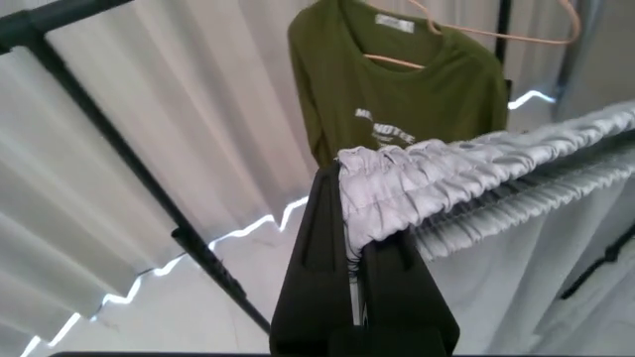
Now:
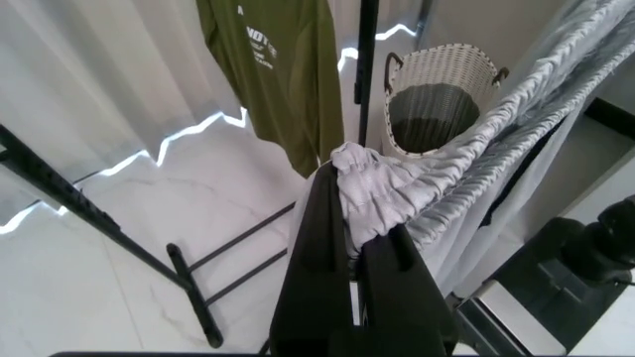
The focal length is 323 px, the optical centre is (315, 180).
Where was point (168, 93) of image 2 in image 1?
[295, 166]
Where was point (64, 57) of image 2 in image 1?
[221, 139]
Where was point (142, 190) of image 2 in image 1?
[265, 253]
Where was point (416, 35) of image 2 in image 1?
[554, 100]
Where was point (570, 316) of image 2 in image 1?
out of view
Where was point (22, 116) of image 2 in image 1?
[186, 185]
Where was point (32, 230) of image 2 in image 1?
[178, 278]
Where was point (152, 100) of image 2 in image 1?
[281, 172]
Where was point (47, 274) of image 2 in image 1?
[183, 320]
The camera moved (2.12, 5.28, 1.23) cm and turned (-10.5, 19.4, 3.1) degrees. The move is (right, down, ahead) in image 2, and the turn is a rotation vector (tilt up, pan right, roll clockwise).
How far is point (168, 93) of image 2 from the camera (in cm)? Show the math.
Match in image 1: (295, 166)
Lens distortion: small
Corrected for the turn = (295, 166) rotated by (10.5, -19.4, -3.1) degrees = (173, 106)
Parallax in y = 106 - 93 = 13 px
Pixels from centre = 106 - 180 = -74 px
Depth = (focal length × move down - pixels from centre × move ahead) / parallax = (323 × 5.28 - (-74) × 1.23) / 13 = (1705.44 - (-91.02)) / 13 = 1796.46 / 13 = 138.2 cm
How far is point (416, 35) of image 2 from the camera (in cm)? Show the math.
Match in image 1: (554, 100)
Lens distortion: small
Corrected for the turn = (554, 100) rotated by (10.5, -19.4, -3.1) degrees = (418, 43)
Parallax in y = 43 - 35 = 8 px, too small to triangulate
Depth ≈ 187.2 cm
